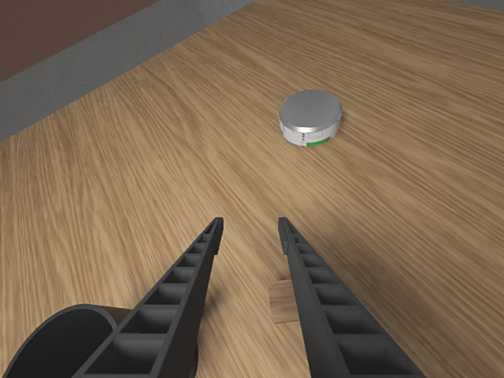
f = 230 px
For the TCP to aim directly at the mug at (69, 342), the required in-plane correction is fourteen centimetres left and ten centimetres down.
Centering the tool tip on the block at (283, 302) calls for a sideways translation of three centimetres right.
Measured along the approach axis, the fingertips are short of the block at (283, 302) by two centimetres.
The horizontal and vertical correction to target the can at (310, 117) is eight centimetres right and six centimetres up.
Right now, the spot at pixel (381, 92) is thirty-three centimetres from the gripper tips.
